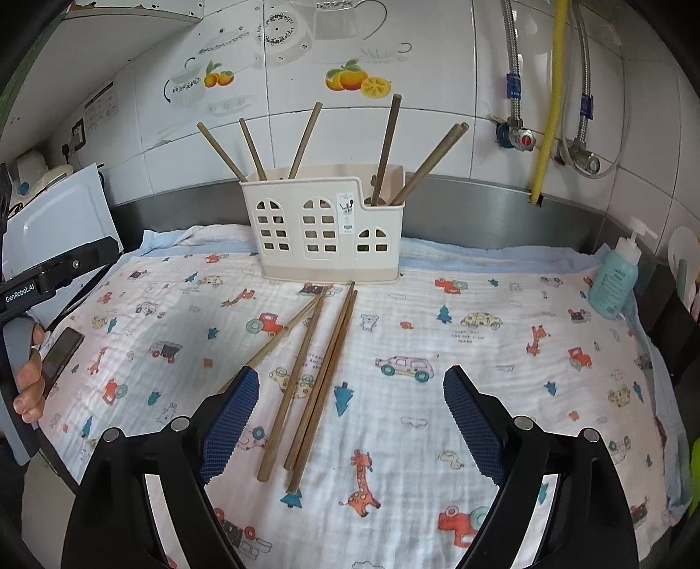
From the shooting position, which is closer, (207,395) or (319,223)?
(207,395)

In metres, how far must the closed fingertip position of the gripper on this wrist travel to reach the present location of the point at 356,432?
0.100

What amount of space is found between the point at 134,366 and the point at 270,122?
41.5 cm

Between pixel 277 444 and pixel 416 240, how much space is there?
1.173 feet

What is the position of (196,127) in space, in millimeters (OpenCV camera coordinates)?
(-288, -320, 371)

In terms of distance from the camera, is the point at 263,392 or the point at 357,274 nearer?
the point at 263,392

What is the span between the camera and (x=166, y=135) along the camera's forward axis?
37.9cm

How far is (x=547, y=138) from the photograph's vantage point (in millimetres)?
285

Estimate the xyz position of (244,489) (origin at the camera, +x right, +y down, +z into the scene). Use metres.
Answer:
(-0.080, 0.147, 0.156)

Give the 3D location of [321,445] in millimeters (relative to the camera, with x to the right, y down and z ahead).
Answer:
(-22, 117, 190)

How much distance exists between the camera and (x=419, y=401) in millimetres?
218

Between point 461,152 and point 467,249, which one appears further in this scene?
point 467,249

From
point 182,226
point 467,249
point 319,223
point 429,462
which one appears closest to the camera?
point 429,462

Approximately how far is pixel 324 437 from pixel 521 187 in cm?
46.8

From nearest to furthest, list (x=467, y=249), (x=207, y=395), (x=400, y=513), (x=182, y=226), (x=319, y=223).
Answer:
1. (x=400, y=513)
2. (x=207, y=395)
3. (x=319, y=223)
4. (x=467, y=249)
5. (x=182, y=226)

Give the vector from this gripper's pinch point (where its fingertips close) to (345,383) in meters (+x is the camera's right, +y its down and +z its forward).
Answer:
(-0.004, 0.040, 0.104)

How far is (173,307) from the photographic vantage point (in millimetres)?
326

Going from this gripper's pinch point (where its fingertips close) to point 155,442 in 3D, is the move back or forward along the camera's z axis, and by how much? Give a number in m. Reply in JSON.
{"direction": "back", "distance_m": 0.071}

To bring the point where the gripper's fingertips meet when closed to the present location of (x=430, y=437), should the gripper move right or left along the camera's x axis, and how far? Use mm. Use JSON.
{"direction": "right", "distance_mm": 65}

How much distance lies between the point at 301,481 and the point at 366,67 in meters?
0.501

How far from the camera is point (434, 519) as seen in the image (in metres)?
0.136

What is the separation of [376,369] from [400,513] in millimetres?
134

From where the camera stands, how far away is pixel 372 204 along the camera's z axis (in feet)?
0.930

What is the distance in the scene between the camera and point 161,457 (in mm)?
51

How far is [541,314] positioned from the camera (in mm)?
286

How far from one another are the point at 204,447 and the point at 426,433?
0.182 meters

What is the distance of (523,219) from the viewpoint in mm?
376
